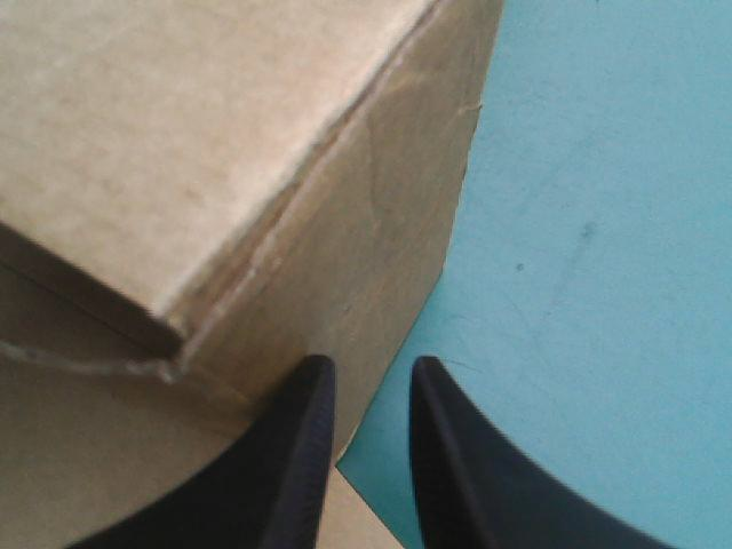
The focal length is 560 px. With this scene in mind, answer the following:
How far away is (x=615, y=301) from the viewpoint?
0.258 metres

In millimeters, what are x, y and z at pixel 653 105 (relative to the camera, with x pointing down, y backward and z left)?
(-73, -293, -149)

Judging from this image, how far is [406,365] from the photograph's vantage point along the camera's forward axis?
25.1cm

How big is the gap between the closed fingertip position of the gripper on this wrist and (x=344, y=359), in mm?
34

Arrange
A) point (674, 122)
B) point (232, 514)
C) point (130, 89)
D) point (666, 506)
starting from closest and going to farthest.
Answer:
1. point (232, 514)
2. point (130, 89)
3. point (666, 506)
4. point (674, 122)

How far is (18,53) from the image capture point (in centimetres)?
8.9

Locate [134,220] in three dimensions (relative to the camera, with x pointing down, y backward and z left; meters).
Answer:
(-0.004, -0.077, 0.031)

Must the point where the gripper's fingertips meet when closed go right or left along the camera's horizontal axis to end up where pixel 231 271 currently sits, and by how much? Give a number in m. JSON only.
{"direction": "left", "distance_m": 0.020}

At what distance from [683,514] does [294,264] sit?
21.7 centimetres

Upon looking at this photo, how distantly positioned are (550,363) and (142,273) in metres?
0.212

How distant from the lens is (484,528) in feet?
0.205

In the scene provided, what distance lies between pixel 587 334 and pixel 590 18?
17.9 centimetres

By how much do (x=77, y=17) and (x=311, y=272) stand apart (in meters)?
0.056

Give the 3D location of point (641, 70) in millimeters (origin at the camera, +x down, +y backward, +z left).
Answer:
(-94, -302, -146)

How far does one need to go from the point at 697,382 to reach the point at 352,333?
17.6 cm

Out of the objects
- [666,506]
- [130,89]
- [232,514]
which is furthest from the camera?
[666,506]

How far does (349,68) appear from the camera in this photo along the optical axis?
0.085 metres

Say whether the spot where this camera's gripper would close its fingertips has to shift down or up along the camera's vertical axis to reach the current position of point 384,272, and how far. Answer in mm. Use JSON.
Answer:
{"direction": "up", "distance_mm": 26}

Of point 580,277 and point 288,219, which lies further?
point 580,277

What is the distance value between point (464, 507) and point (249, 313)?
0.040 m

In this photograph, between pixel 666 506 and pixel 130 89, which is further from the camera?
pixel 666 506

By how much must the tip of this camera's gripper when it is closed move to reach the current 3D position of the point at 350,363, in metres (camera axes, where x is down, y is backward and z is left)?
(0.001, -0.041, 0.006)

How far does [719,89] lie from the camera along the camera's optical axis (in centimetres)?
29.5

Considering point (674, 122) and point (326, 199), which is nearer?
point (326, 199)

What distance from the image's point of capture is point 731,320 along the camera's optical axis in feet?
0.828

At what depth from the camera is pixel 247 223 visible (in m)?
0.077

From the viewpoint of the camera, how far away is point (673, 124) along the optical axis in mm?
289
